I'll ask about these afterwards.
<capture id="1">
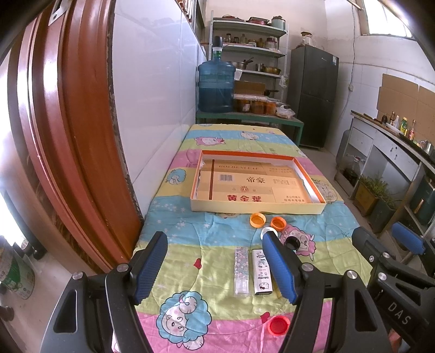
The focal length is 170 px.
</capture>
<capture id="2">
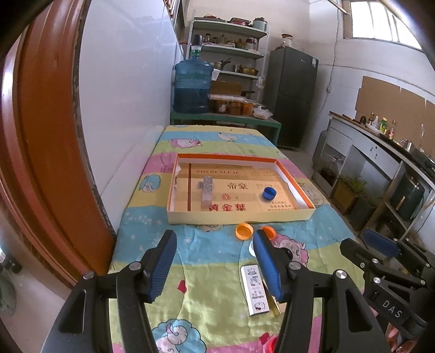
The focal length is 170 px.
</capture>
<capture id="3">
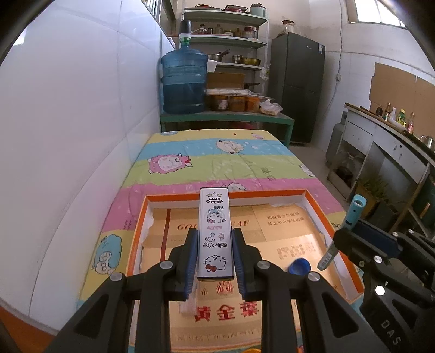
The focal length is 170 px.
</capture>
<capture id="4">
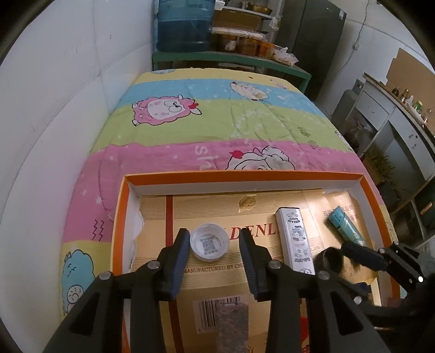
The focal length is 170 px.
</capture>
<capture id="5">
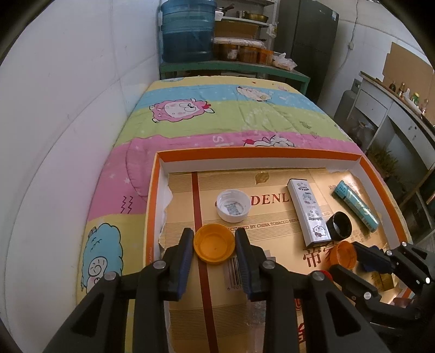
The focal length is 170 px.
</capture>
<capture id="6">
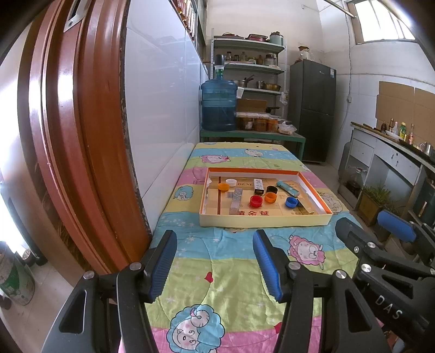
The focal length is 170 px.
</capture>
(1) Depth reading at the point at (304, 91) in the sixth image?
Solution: 163.5 cm
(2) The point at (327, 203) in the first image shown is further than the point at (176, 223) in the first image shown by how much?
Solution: 5.8 cm
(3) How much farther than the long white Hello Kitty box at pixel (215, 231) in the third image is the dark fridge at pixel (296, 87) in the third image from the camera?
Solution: 140.2 cm
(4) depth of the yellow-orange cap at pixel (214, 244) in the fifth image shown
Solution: 12.3 cm
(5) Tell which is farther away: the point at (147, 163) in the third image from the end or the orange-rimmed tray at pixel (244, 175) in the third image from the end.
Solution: The point at (147, 163) in the third image from the end
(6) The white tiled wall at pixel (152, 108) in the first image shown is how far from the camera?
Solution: 32.7 cm
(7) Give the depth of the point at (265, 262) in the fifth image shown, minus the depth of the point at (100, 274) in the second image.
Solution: -10.5 cm
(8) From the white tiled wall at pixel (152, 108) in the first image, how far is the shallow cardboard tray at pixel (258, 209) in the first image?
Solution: 31.9 cm
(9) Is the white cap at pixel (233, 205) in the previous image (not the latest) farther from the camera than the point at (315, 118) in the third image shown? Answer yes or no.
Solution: No
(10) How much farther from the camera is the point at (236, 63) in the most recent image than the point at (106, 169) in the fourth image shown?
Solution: 153.7 cm
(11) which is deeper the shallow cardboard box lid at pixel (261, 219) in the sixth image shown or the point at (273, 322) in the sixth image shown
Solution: The shallow cardboard box lid at pixel (261, 219) in the sixth image shown
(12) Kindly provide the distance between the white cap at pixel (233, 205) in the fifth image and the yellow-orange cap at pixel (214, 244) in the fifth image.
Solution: 4.0 cm
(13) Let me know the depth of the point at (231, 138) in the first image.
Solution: 69.3 cm
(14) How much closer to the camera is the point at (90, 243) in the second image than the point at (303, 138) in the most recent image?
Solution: 93.9 cm
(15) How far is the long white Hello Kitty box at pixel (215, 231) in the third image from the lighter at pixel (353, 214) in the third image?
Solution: 11.1 cm
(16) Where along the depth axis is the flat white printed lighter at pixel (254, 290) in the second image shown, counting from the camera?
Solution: 19.2 cm
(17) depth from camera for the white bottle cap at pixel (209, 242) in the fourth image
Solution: 12.8 cm
